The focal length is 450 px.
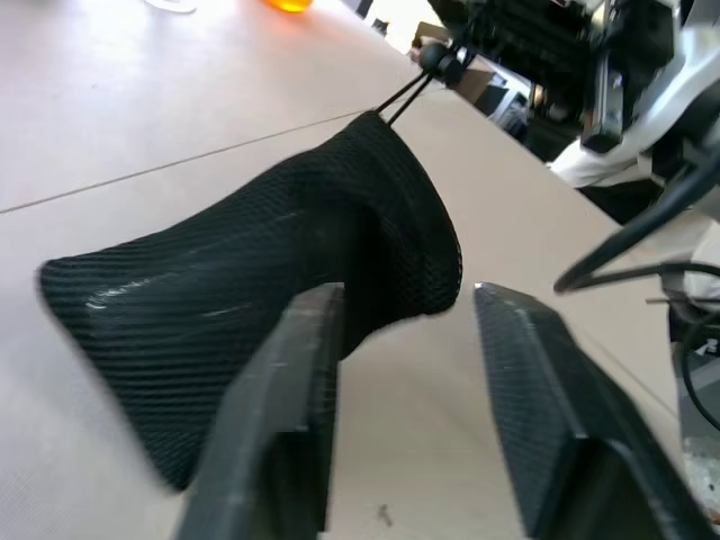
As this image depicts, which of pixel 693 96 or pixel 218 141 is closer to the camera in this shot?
pixel 693 96

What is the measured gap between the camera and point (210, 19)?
15.62 inches

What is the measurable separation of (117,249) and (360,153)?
0.086 metres

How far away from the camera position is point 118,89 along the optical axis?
0.887 feet

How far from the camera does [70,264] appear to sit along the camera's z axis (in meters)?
0.143

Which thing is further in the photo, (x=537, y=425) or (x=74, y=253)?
(x=74, y=253)

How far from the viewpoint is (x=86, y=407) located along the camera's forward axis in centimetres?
14.7

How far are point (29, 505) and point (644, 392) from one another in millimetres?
394

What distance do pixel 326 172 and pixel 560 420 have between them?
10.1cm

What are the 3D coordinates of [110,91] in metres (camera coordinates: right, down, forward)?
(-0.150, -0.109, 0.265)

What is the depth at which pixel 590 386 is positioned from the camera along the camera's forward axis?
0.212ft

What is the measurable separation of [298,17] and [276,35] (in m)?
0.090

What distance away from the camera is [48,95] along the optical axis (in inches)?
9.36

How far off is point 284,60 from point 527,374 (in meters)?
0.421

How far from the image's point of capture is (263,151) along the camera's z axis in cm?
30.3

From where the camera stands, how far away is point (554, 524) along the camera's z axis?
6.7cm

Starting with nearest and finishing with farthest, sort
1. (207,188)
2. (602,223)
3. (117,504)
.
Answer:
1. (117,504)
2. (207,188)
3. (602,223)

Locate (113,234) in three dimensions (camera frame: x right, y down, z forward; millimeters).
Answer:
(-113, -17, 201)

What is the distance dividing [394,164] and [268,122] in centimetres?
22.2

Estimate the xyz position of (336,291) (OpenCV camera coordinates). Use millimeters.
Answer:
(-5, 4, 95)

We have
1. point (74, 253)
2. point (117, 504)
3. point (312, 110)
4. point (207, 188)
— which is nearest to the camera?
point (117, 504)

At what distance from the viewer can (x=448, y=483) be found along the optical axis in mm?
199

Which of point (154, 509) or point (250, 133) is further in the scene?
point (250, 133)
